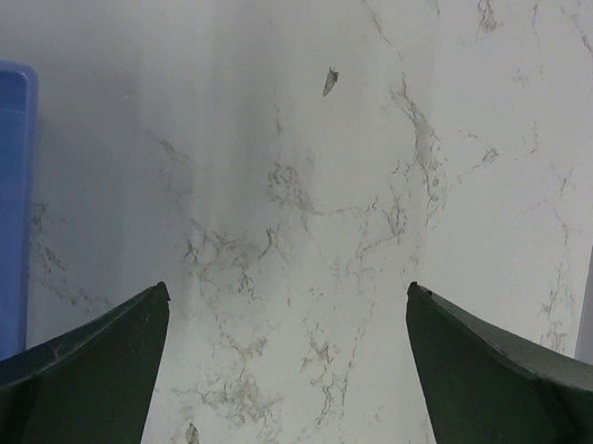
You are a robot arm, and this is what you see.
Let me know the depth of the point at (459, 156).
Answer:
Approx. 246 mm.
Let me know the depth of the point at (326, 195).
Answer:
Approx. 212 mm.
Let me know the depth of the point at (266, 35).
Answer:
Approx. 191 mm.
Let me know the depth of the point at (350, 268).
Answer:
Approx. 223 mm.
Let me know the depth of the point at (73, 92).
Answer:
Approx. 161 mm.
